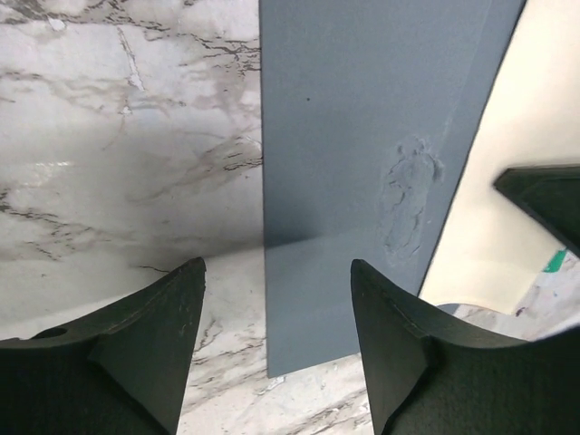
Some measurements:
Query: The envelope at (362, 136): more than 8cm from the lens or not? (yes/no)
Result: Yes
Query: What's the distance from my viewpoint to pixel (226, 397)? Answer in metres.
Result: Roughly 0.204m
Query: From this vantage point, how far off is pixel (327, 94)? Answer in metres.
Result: Roughly 0.135m
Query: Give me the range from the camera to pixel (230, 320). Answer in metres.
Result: Roughly 0.175m
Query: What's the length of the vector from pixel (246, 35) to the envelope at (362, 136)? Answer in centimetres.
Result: Roughly 6.2cm
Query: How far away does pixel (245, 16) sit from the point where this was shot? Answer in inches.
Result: Roughly 4.4in
